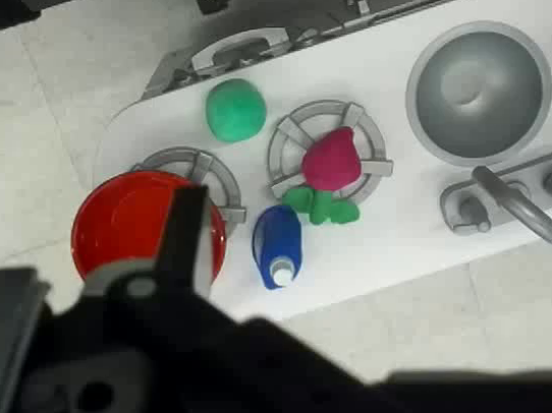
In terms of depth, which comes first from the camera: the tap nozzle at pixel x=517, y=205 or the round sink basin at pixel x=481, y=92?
tap nozzle
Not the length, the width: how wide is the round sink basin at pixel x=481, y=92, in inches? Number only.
6.5
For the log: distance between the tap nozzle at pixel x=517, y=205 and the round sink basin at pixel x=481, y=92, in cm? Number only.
18.4
